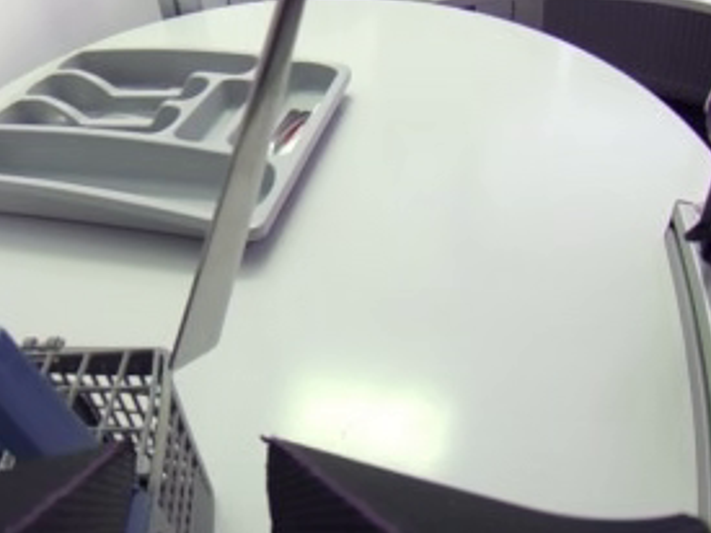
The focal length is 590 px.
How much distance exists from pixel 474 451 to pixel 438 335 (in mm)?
86

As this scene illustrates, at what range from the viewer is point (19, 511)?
0.051 m

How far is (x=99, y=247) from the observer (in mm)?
443

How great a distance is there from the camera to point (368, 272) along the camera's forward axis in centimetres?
41.6

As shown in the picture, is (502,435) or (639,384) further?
(639,384)

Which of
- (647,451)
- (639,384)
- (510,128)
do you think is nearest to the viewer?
(647,451)

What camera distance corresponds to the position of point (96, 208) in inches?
17.30

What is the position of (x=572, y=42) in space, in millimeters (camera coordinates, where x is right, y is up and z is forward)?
(876, 839, 2040)

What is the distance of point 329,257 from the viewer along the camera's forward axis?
428mm

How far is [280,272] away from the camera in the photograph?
1.369 feet

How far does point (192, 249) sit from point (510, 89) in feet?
1.319

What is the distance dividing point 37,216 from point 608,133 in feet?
1.871

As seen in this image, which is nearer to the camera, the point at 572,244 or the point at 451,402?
the point at 451,402

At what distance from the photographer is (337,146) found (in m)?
0.541

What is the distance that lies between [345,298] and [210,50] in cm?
37.5

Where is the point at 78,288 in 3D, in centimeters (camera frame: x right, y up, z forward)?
(-20.8, -1.6, 40.8)

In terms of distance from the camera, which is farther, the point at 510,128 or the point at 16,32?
the point at 16,32

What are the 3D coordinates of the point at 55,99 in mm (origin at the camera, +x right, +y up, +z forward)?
(-346, 206, 612)

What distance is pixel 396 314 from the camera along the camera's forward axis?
15.25 inches

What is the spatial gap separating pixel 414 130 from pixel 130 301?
1.032 ft

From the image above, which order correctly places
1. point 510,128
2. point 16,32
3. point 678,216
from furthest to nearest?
point 16,32, point 510,128, point 678,216

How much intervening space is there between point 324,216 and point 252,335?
13.0cm

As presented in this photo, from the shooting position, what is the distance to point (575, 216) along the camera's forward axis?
1.513 ft
